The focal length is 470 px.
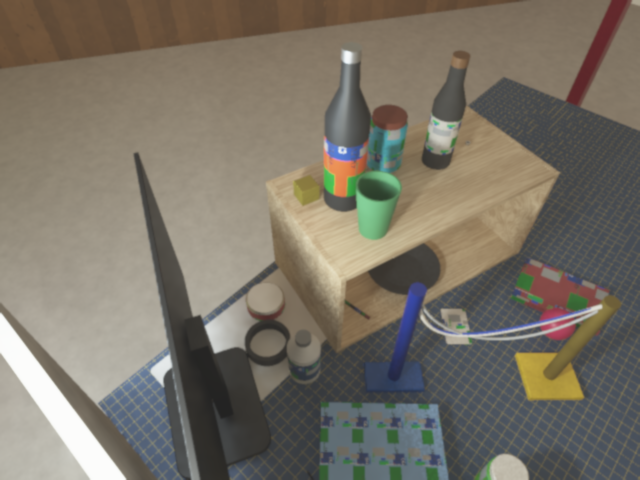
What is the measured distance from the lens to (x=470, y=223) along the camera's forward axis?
3.928ft

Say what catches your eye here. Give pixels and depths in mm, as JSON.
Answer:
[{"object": "jar", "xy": [387, 138], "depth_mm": 873}, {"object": "card", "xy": [457, 323], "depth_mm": 1017}]

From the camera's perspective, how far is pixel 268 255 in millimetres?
2241

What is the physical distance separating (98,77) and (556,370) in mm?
3412

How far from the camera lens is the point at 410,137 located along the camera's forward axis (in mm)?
1024

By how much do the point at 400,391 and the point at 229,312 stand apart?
1.314 feet

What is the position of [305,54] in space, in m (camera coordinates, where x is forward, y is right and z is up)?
(3.495, -0.108, 1.388)

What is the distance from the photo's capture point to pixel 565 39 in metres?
3.661

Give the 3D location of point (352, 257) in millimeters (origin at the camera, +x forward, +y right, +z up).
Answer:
(805, 56, -30)

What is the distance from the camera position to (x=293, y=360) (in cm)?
86.1

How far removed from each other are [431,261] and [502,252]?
7.35 inches

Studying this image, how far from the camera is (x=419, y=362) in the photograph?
37.08 inches

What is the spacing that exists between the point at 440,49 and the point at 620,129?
7.706 feet

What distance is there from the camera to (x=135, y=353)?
75.01 inches

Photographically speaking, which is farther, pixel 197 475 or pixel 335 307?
pixel 335 307

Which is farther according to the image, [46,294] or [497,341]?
[46,294]

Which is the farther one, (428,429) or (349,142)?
(428,429)

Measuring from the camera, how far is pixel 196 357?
0.683m
